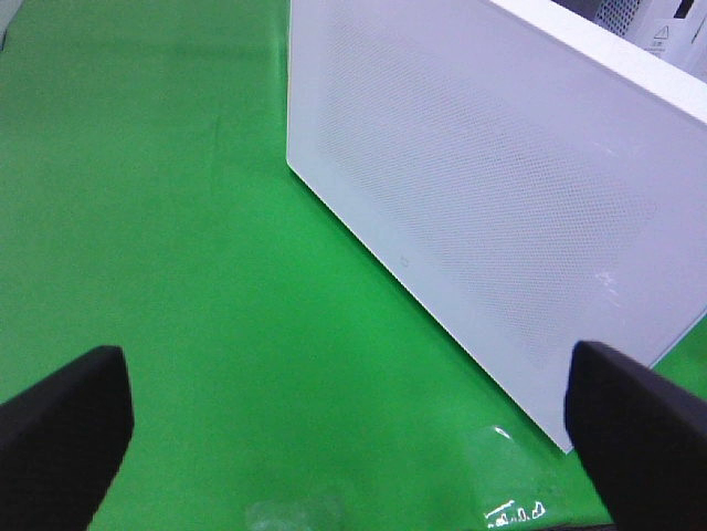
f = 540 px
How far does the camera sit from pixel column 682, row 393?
about 0.095 metres

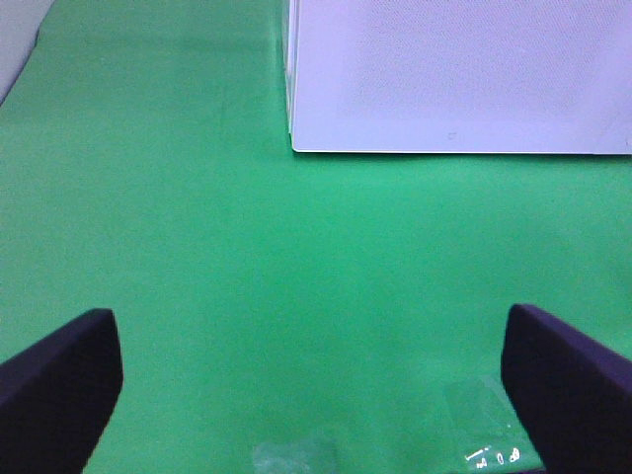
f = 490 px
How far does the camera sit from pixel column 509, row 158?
about 0.537 metres

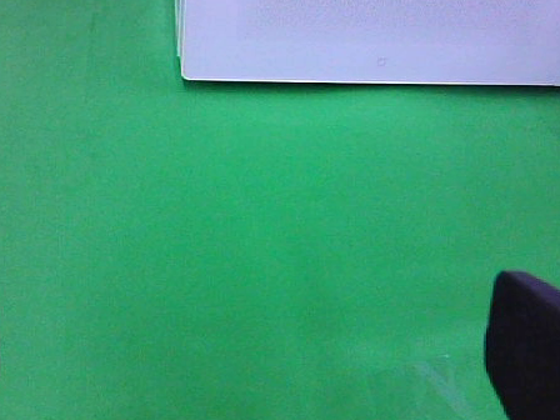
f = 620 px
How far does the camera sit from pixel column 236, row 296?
about 0.412 metres

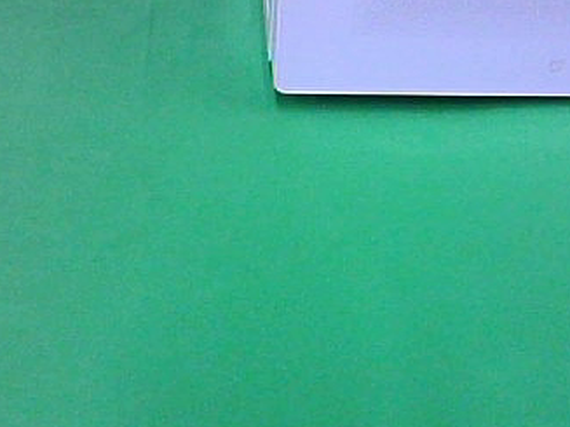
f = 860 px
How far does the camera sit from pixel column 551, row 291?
about 0.447 metres

